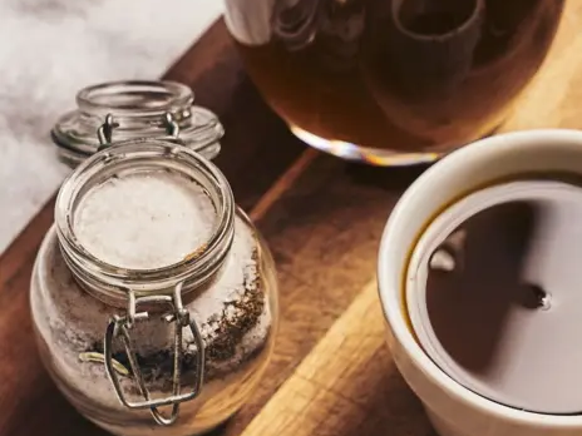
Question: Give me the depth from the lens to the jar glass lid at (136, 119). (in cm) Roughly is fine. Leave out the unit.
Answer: 57

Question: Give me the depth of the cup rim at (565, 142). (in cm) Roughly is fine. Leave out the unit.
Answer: 55

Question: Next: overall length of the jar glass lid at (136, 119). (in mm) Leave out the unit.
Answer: 44

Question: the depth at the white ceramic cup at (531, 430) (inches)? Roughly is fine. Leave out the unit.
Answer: 20

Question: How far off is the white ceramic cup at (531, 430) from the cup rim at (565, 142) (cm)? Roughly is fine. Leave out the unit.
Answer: 9

